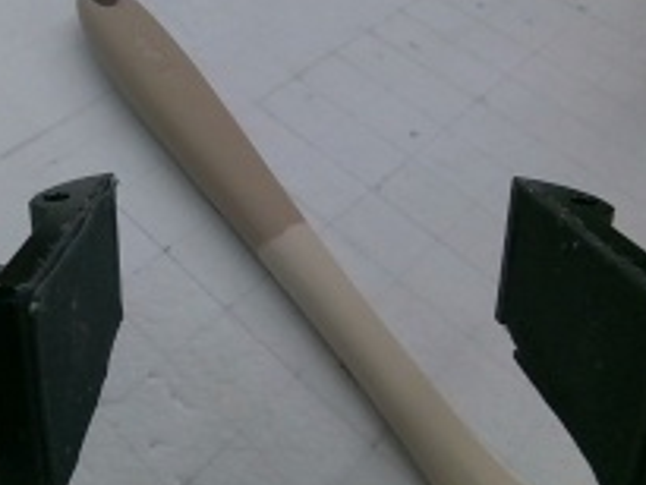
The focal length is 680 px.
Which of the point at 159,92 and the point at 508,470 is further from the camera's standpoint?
the point at 159,92

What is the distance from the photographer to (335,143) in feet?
0.689

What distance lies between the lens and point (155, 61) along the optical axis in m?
0.194

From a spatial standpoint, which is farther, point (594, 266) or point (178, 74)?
point (178, 74)

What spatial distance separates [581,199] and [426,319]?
85 millimetres

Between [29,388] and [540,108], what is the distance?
205 mm

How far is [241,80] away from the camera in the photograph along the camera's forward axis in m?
0.219

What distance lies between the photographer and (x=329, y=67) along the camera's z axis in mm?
231

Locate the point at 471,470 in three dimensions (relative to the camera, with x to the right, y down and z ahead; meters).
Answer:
(0.031, 0.048, 0.153)

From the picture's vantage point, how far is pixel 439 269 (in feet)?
0.622

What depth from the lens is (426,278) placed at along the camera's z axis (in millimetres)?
187

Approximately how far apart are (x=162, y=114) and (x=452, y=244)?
8.9 cm

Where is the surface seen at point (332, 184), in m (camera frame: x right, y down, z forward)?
(0.002, -0.017, 0.200)

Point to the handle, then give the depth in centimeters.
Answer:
(272, 225), 17.4 centimeters

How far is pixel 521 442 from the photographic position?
16.5 cm

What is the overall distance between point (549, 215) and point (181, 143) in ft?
0.380

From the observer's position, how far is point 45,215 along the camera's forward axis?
8.6cm

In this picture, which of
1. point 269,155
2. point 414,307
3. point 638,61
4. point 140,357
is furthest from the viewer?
point 638,61
